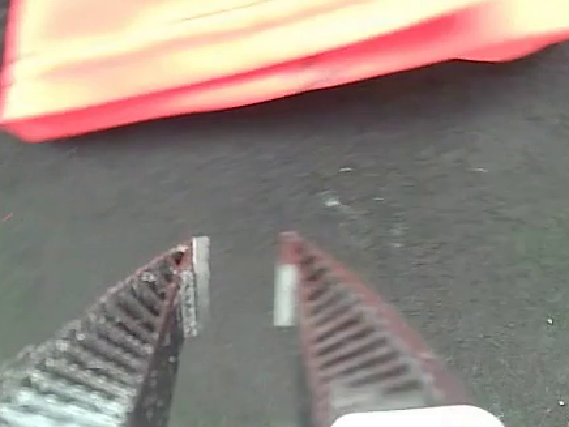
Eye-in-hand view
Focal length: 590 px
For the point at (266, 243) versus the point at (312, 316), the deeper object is the point at (266, 243).
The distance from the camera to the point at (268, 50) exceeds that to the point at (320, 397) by 108 mm.
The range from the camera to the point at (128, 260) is 240 mm.
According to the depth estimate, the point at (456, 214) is 218 mm from the camera.
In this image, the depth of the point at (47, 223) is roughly 241 mm.
